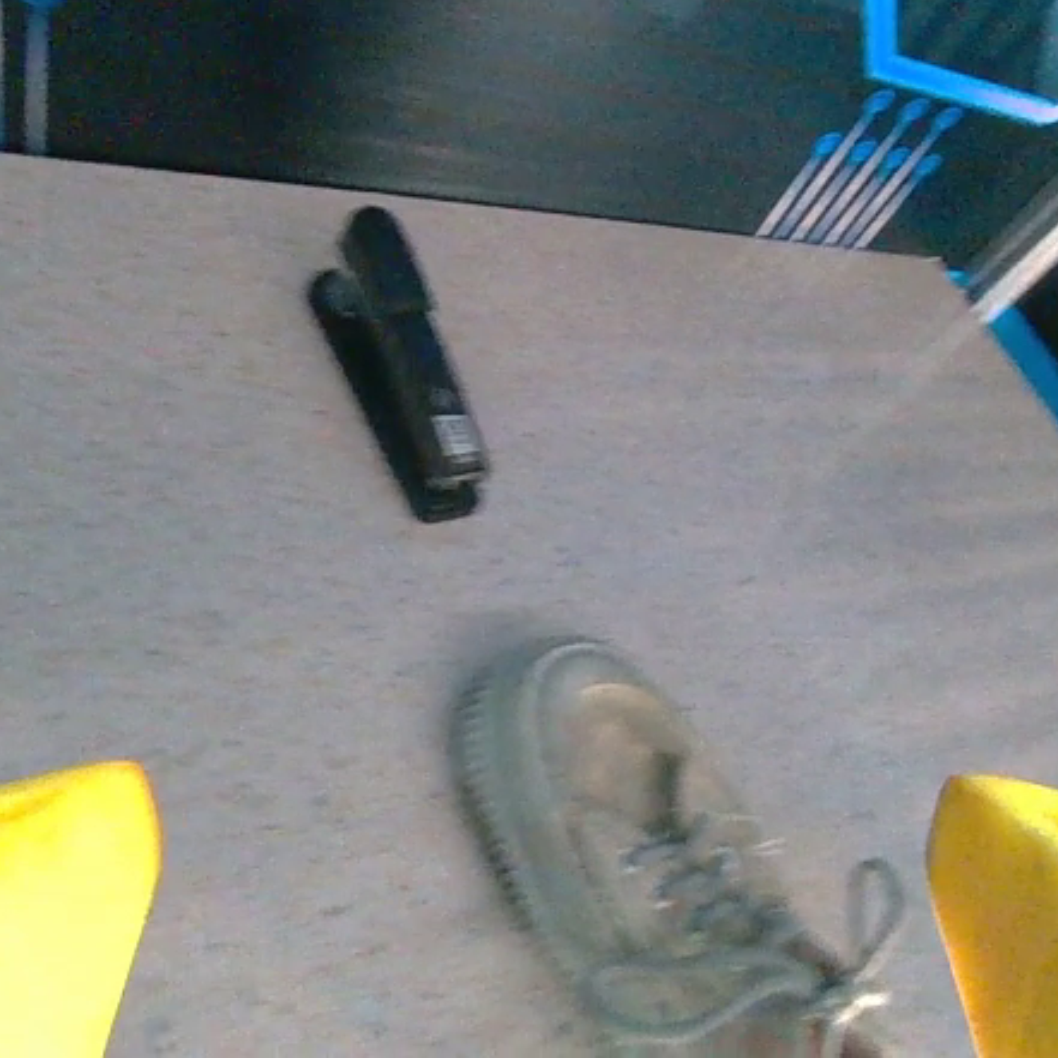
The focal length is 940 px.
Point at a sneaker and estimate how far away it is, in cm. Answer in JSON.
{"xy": [627, 852], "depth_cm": 32.7}
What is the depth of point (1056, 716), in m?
0.54
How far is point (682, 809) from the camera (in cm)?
34.5
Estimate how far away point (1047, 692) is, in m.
0.55
